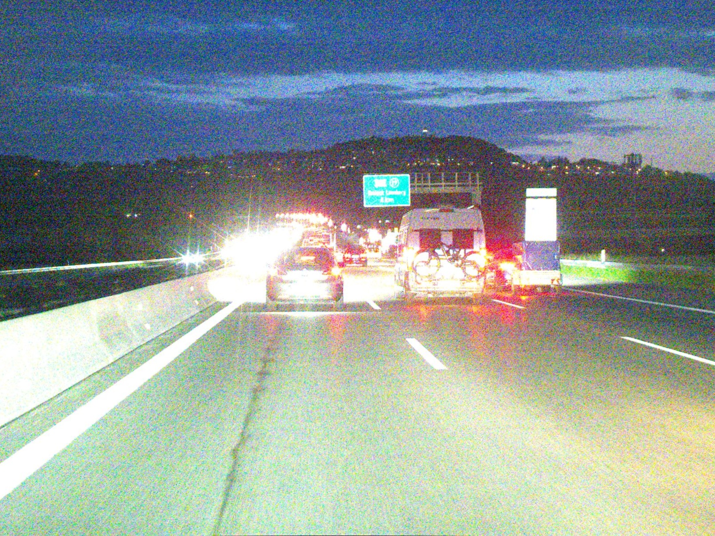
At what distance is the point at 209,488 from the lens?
373 inches

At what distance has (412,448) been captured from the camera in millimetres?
11422

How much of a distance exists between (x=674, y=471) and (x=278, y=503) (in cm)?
300

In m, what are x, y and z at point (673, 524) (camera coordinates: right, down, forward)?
(1.73, 1.40, 8.46)

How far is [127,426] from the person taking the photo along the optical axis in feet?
41.6

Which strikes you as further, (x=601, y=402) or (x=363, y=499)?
(x=601, y=402)

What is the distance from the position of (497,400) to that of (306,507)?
20.2 ft

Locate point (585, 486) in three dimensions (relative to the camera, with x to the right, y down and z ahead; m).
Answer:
(1.44, 1.37, 9.66)

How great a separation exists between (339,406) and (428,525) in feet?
19.6

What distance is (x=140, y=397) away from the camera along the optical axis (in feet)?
49.1

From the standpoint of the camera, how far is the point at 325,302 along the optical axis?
111 ft

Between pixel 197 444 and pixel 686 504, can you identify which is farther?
pixel 197 444

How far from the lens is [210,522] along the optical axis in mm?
8349

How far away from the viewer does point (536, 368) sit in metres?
18.6

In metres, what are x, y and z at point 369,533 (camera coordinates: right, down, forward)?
(0.07, 1.39, 8.07)

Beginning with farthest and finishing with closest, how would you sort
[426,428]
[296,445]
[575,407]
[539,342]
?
[539,342], [575,407], [426,428], [296,445]

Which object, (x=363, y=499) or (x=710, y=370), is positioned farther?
(x=710, y=370)

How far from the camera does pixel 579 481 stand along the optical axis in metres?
9.95

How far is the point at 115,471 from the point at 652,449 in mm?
4021

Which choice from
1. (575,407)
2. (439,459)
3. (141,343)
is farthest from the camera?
(141,343)

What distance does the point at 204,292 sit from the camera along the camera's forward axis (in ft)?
115

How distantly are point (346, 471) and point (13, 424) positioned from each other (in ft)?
11.7

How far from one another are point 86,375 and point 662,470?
7.87 metres
